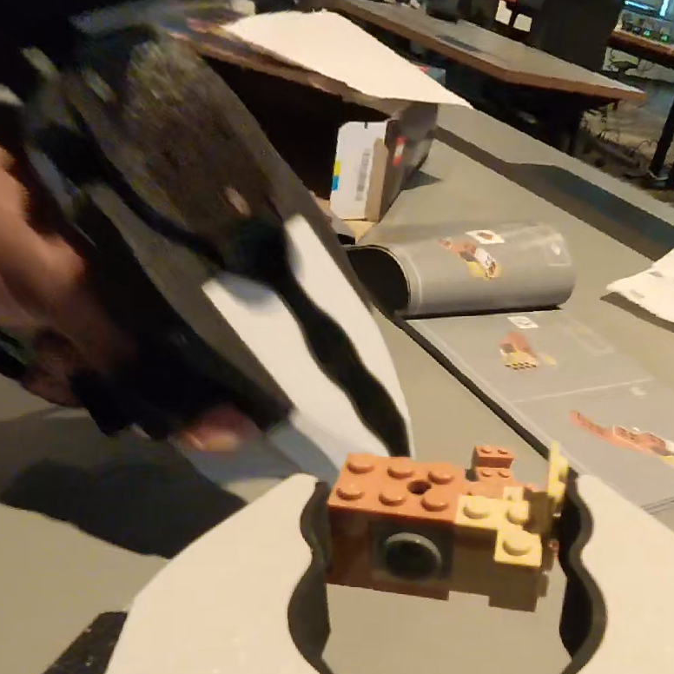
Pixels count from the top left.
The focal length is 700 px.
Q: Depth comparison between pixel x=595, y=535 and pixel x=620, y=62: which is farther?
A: Pixel x=620, y=62 sits farther back.
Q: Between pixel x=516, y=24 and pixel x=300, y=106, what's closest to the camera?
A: The nearer one is pixel x=300, y=106.
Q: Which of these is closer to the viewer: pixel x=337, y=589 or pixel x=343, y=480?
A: Pixel x=343, y=480 is closest.
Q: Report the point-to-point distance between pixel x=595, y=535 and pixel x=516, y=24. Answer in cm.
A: Best guess: 603.6 centimetres.
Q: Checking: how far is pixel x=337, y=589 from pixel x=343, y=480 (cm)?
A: Best guess: 11.7 centimetres.
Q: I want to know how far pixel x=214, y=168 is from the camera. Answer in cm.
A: 23.0 centimetres, roughly.
